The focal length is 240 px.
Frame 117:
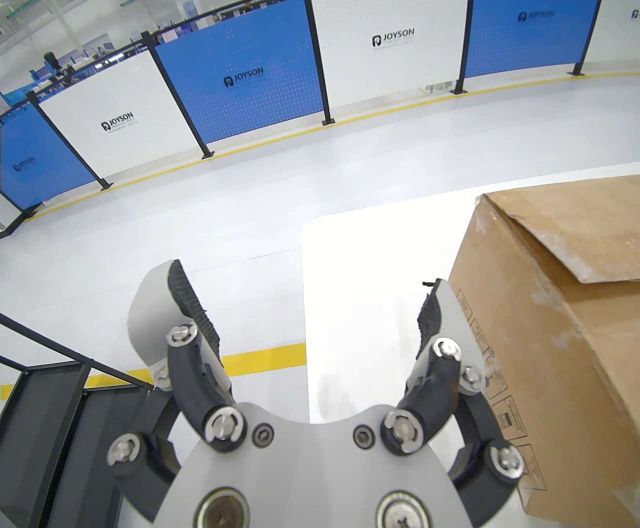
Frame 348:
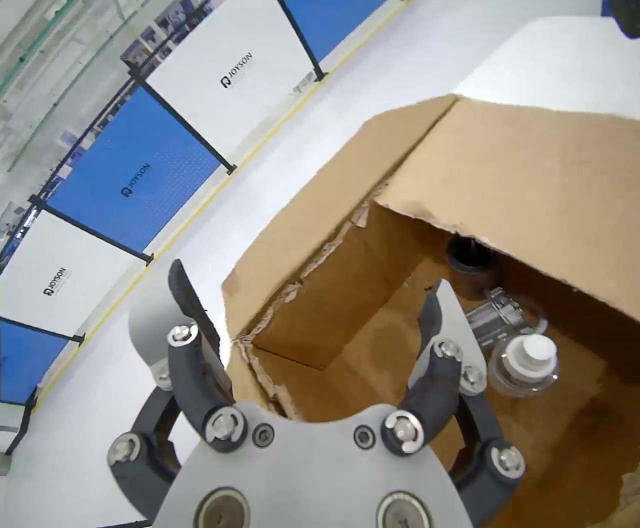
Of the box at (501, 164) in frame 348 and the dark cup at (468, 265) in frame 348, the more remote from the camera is the dark cup.
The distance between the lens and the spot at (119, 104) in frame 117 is 2.2 m.
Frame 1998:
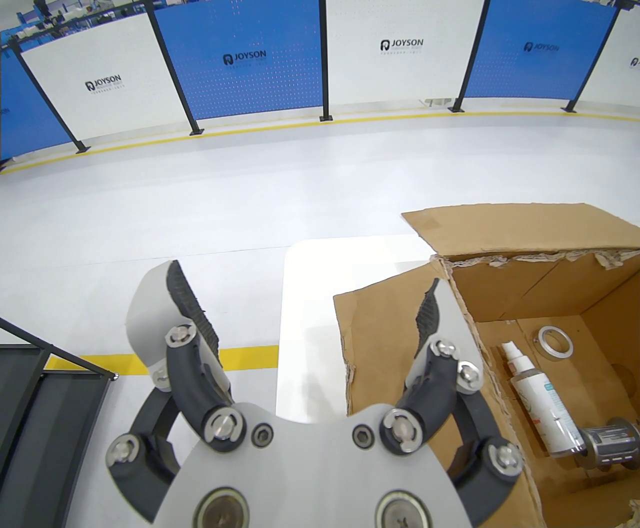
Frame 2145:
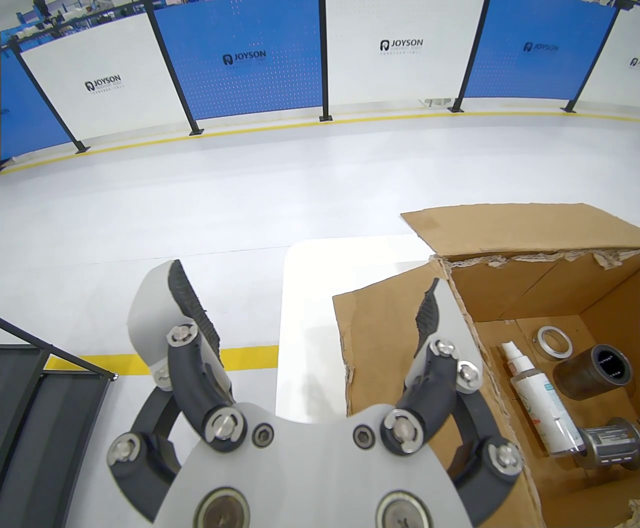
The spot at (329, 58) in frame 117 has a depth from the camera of 2.2 m.
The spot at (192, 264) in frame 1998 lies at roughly 1.4 m from the camera.
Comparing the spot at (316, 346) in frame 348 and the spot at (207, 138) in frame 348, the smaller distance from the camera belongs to the spot at (316, 346) in frame 348.
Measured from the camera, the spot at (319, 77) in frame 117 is 2.3 m away.
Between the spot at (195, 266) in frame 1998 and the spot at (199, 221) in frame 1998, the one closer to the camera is the spot at (195, 266) in frame 1998.
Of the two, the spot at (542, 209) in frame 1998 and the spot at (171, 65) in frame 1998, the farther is the spot at (171, 65) in frame 1998.
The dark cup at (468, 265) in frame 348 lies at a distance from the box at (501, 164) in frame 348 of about 0.1 m.
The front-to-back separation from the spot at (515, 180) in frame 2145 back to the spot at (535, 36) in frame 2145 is 0.3 m.
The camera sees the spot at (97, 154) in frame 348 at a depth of 2.0 m.
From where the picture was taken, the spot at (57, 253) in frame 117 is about 2.0 m away.
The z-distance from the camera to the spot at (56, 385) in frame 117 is 0.7 m.
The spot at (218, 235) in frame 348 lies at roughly 2.1 m from the camera.
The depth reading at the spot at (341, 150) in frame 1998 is 2.1 m.
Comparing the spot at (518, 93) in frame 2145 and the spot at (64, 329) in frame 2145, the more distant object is the spot at (518, 93) in frame 2145.
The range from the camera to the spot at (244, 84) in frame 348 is 2.3 m.
